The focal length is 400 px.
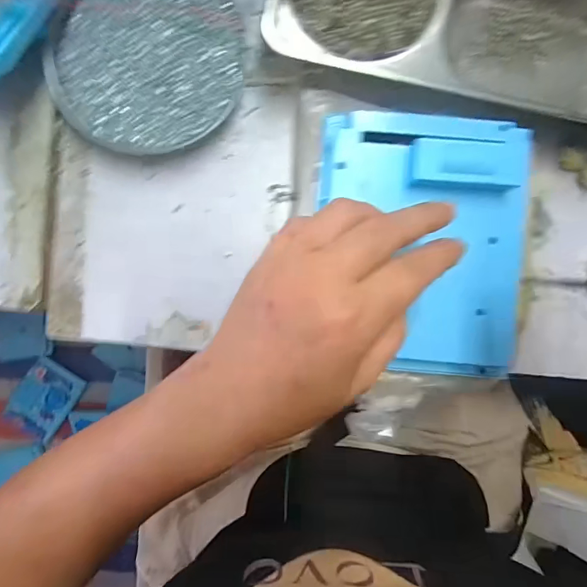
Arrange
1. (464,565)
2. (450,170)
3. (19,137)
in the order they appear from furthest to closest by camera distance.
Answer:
(464,565), (19,137), (450,170)

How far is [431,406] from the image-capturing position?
35.5cm

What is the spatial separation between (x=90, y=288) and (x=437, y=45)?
11.77 inches

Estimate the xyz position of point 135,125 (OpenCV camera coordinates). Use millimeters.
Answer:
(-114, -121, 281)

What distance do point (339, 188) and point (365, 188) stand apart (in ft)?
0.052

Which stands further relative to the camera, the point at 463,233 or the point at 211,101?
the point at 211,101

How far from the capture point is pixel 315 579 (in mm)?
199

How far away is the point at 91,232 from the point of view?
0.968 feet

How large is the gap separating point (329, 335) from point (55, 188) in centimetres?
24.8

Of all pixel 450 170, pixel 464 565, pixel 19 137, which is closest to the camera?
pixel 450 170

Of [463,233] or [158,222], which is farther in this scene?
[158,222]

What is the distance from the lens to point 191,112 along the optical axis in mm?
289

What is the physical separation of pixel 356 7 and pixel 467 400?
12.46 inches

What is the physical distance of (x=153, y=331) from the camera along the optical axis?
0.981ft

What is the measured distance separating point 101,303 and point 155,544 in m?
0.242

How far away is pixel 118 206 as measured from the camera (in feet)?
0.969

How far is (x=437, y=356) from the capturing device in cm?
25.2

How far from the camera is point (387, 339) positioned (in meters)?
0.196

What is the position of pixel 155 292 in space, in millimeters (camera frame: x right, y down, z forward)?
(-105, -1, 300)

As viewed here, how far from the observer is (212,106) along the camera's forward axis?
289 mm

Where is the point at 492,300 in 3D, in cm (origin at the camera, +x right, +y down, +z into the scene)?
(12.2, 0.4, 25.9)

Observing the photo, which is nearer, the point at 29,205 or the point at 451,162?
the point at 451,162

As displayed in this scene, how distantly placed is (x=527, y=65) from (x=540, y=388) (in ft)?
1.855
